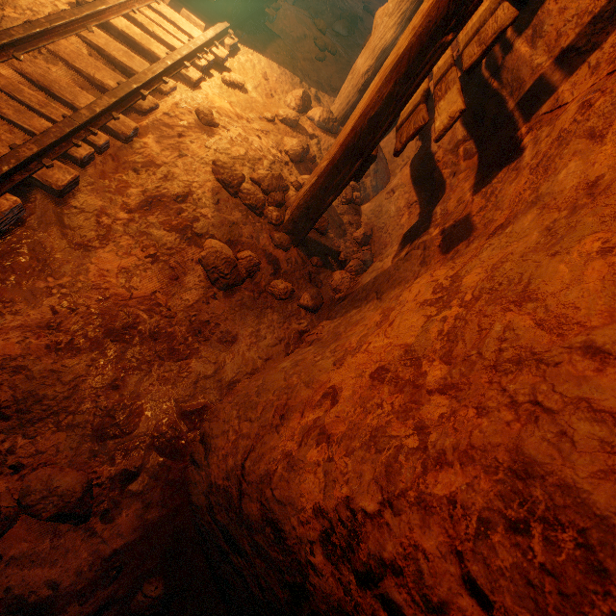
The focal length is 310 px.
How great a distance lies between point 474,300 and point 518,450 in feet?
2.16

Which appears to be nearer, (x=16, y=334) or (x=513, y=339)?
(x=513, y=339)

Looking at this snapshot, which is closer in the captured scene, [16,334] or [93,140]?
[16,334]

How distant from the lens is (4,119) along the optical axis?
82.6 inches

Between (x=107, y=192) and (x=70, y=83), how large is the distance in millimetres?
1004

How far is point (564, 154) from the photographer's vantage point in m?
1.32

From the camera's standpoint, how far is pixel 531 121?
5.82 ft

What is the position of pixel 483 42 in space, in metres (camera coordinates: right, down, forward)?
(0.81, -1.22, 1.42)

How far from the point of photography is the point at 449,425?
0.87 meters

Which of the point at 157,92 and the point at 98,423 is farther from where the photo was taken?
the point at 157,92

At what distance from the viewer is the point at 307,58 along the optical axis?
521 centimetres

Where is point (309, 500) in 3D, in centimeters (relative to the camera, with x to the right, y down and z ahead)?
(0, 65, 104)

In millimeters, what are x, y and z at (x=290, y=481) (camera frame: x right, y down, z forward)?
(-65, 632, 1121)

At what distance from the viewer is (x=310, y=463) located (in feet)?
3.69

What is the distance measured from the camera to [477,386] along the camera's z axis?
903mm

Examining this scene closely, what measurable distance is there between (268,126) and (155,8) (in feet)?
5.67

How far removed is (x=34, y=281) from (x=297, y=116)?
338 centimetres

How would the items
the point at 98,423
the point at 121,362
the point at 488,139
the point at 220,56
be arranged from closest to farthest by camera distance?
the point at 98,423
the point at 121,362
the point at 488,139
the point at 220,56

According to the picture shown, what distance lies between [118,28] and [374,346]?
12.9 ft

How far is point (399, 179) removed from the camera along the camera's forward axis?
3.41 m

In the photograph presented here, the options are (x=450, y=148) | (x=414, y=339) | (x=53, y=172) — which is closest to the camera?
(x=414, y=339)

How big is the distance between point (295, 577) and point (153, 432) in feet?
3.40

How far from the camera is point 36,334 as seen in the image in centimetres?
167
